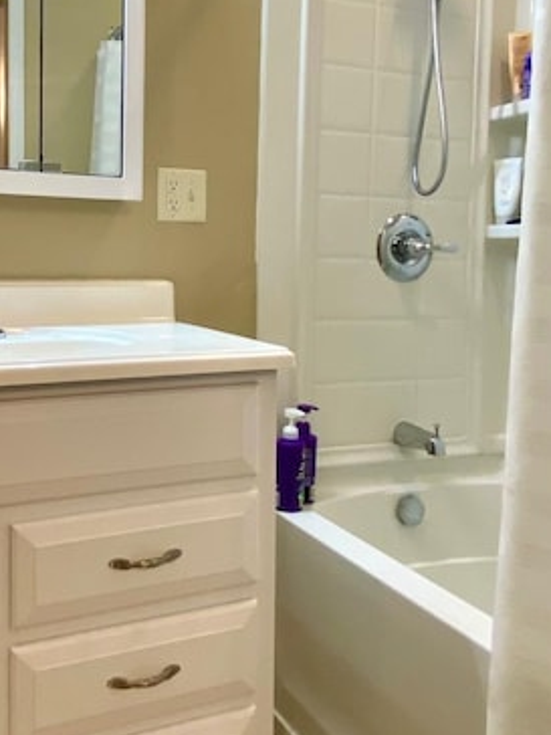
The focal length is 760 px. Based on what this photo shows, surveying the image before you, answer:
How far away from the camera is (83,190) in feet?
4.66

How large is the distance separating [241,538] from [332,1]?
3.92 ft

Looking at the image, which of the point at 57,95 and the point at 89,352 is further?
the point at 57,95

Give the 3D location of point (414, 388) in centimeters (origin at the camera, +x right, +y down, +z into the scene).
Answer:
(32, 4, 190)

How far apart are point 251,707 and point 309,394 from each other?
2.35ft

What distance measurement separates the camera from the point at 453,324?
1.94 metres

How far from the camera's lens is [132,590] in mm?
1094

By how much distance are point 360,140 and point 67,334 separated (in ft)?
2.75

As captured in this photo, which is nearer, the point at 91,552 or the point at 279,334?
the point at 91,552

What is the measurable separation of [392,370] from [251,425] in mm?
780

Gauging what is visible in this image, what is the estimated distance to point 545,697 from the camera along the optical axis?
3.08 feet

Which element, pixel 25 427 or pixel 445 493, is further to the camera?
pixel 445 493

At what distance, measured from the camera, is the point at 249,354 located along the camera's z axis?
3.68 feet

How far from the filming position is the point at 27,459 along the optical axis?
3.23 feet

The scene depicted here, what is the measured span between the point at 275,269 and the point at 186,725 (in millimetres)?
903

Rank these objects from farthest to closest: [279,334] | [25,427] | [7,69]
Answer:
[279,334] > [7,69] > [25,427]

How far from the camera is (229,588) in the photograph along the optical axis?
118cm

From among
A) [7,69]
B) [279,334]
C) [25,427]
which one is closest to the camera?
[25,427]

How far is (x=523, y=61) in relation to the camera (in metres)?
1.87

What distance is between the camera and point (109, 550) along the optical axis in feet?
3.49

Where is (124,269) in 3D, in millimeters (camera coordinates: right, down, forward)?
(-312, -204, 1512)

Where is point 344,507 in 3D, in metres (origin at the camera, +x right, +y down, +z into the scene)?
(0.14, 0.30, 1.74)

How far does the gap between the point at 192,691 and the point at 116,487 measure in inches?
13.2
